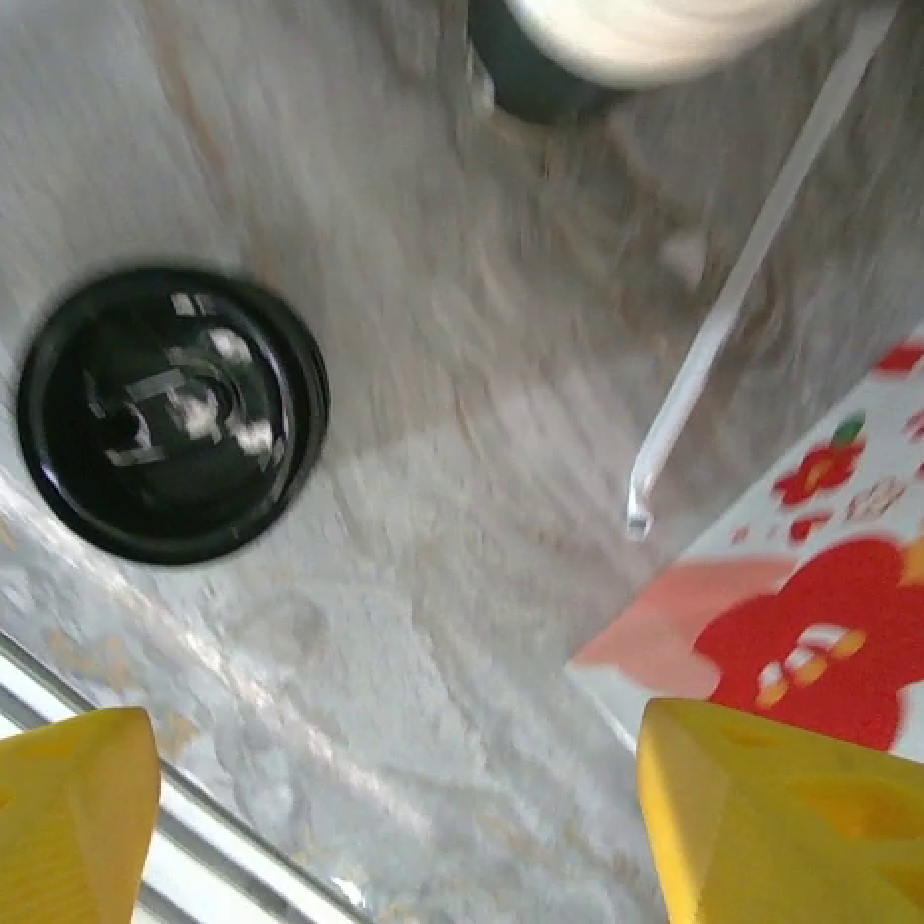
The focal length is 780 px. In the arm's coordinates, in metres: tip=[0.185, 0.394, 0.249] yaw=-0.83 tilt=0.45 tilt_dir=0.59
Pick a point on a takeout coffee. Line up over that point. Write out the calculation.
Takeout coffee: pixel (171, 413)
Where the gripper would land: (357, 543)
Error right in the picture ≈ -0.058 m
Error up in the picture ≈ 0.049 m
Picture right, in the arm's axes = (cos(yaw), sin(yaw)) = (cos(-0.83), sin(-0.83)) = (0.675, -0.738)
Picture up, in the arm's axes = (-sin(yaw), cos(yaw)) = (0.738, 0.675)
Move = error right × picture right + error up × picture up = -0.058 × (0.675, -0.738) + 0.049 × (0.738, 0.675) = (-0.003, 0.076) m
Goal = tip + move = (0.185, 0.394) + (-0.003, 0.076) = (0.182, 0.470) m
Distance to move = √((-0.003)² + 0.076²) = 0.076 m
Already lined up (within 0.02 m)? 0.076 ≥ 0.02, so no
